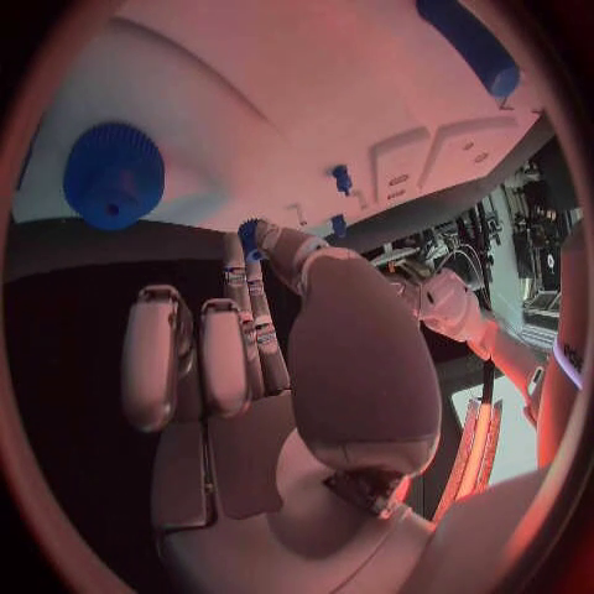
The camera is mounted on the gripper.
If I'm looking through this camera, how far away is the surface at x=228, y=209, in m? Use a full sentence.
In camera coordinates, the surface at x=228, y=209 has a depth of 0.139 meters.

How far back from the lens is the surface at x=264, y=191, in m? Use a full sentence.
The surface at x=264, y=191 appears at a camera distance of 0.132 meters.

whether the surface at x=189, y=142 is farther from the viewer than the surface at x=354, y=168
Nope

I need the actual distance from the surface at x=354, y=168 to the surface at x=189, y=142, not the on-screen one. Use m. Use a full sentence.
A straight line from the surface at x=354, y=168 to the surface at x=189, y=142 would be 0.131 meters long.

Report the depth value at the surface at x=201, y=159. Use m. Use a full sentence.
Measured from the camera, the surface at x=201, y=159 is 0.078 meters away.

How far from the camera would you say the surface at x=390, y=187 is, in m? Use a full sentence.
The surface at x=390, y=187 appears at a camera distance of 0.155 meters.

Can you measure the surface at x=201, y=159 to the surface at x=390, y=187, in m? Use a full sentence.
From the surface at x=201, y=159 to the surface at x=390, y=187 it is 0.187 meters.

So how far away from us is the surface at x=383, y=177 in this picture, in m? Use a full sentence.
The distance between the lens and the surface at x=383, y=177 is 0.135 meters.

